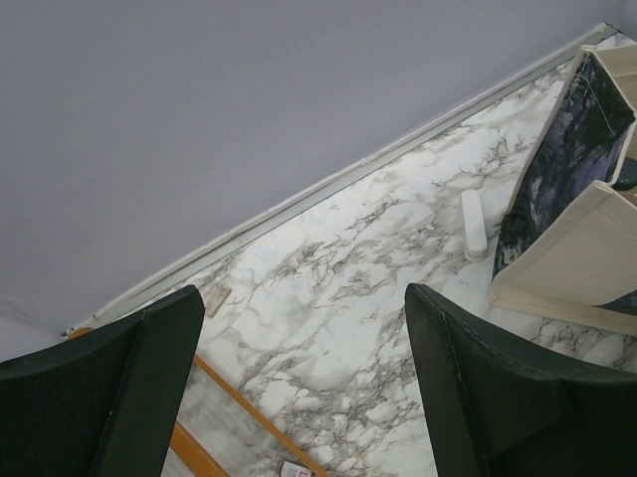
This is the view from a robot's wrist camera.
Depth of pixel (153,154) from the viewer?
50.4 cm

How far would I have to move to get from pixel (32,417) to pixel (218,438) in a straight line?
53.7 cm

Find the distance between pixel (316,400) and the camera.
53.0 cm

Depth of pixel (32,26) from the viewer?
34.9 cm

